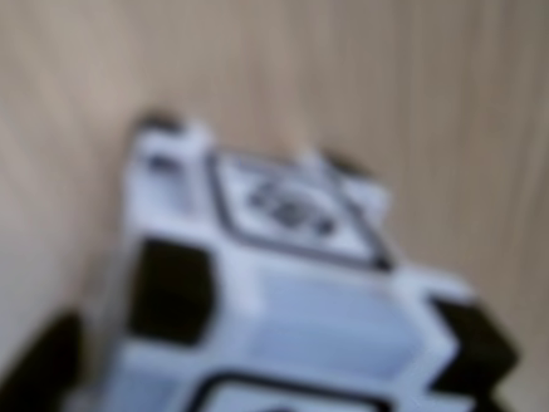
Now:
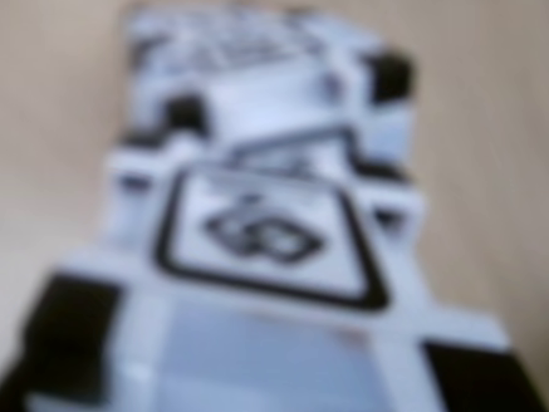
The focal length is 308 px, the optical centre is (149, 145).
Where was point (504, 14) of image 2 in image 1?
out of view
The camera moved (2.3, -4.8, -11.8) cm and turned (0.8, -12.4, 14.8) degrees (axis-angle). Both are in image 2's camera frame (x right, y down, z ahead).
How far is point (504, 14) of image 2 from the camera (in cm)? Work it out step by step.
Same point in image 1: out of view, so can't triangulate
Depth by eye ≈ 14.2 cm
